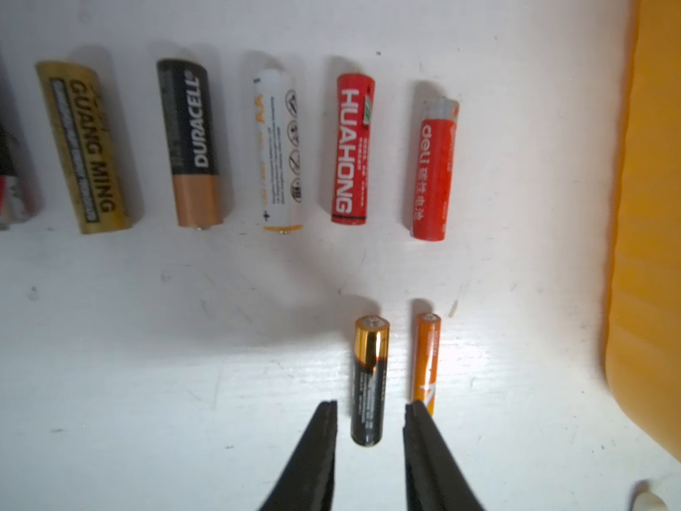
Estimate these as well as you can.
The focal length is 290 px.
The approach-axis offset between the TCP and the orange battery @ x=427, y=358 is 2.5 cm.
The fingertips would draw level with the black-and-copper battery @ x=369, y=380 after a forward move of 1.7 cm.
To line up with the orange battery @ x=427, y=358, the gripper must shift right.
